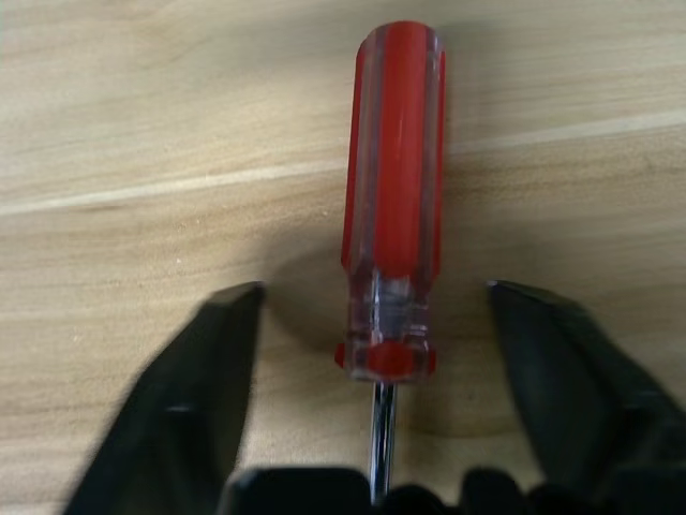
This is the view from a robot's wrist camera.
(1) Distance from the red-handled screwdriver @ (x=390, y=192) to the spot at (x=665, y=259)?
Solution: Just about 7.5 centimetres.
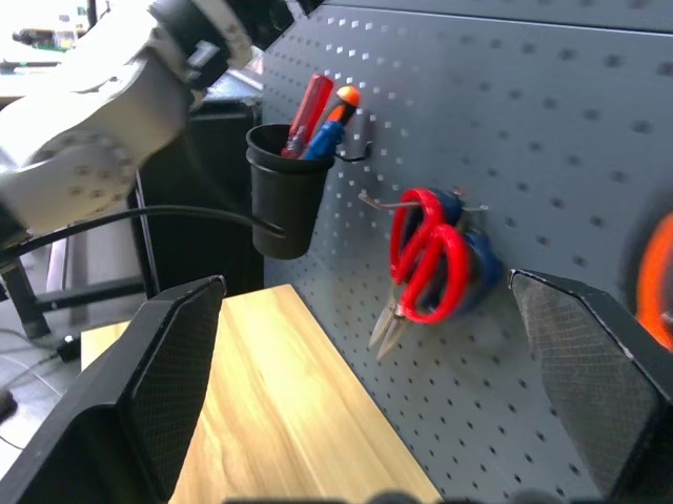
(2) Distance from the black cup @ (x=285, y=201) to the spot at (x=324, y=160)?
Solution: Just about 5.2 centimetres.
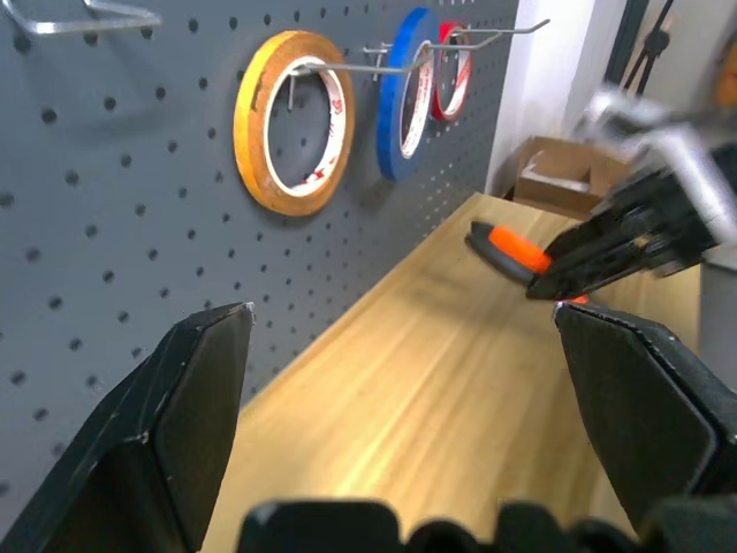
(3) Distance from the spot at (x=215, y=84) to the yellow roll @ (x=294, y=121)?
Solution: Just about 6.2 centimetres.
